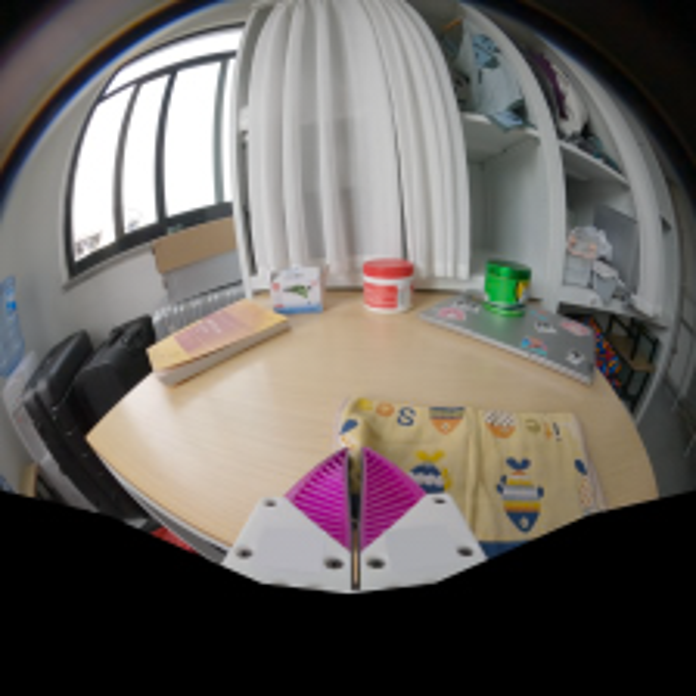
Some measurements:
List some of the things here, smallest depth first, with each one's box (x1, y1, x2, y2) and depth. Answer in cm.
yellow patterned cloth: [336, 398, 603, 556], 17.4 cm
gray laptop: [419, 292, 597, 385], 34.9 cm
green container: [485, 258, 531, 317], 40.1 cm
yellow book: [149, 298, 289, 385], 45.5 cm
white jar with red lid: [364, 258, 413, 314], 47.3 cm
small white box: [270, 264, 326, 314], 51.9 cm
cardboard box: [152, 218, 242, 301], 78.6 cm

